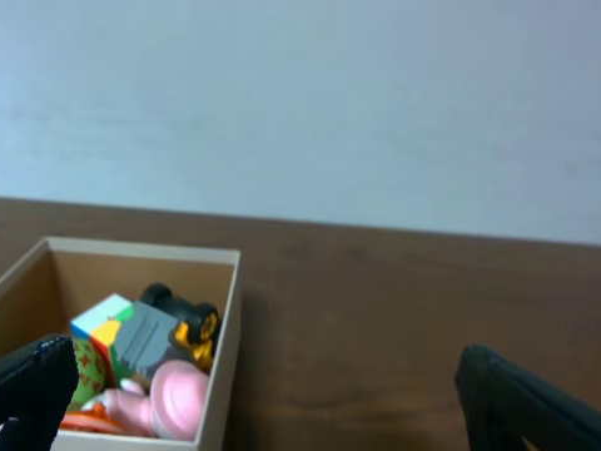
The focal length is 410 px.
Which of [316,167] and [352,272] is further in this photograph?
[316,167]

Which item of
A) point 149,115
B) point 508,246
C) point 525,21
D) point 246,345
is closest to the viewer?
point 246,345

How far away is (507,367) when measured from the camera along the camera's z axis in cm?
8.2

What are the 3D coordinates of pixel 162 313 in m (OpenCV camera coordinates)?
(-0.104, 0.067, 0.298)

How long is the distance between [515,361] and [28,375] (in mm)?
443

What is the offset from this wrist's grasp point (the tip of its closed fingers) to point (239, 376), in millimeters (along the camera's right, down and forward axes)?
(-46, 102, 270)

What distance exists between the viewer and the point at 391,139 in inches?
22.23

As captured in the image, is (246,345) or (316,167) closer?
(246,345)

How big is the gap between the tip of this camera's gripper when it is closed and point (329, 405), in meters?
0.283

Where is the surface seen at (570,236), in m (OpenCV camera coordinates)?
(0.393, 0.016, 0.629)

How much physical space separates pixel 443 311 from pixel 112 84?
51.6 cm

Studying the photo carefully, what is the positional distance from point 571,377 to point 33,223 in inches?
26.93

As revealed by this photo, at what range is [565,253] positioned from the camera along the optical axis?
0.615m

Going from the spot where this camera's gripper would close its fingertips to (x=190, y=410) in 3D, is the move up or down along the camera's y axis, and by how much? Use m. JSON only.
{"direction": "down", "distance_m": 0.088}

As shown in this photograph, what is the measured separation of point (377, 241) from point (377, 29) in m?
0.281

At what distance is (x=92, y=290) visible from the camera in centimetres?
37.7

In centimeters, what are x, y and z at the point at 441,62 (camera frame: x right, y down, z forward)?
(17.2, -20.2, 51.6)

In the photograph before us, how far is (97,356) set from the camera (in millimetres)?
302

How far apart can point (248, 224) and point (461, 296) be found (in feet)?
0.998

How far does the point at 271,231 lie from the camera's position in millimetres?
600

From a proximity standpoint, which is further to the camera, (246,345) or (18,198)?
(18,198)

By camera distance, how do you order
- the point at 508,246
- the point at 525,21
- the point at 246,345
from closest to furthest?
the point at 246,345 < the point at 525,21 < the point at 508,246

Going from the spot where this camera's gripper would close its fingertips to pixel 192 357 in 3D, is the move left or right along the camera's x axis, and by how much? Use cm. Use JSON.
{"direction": "left", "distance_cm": 7.7}

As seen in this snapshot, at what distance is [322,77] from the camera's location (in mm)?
526

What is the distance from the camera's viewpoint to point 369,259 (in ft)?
1.828

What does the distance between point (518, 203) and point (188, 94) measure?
48.9 cm

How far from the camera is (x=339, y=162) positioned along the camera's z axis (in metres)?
0.582
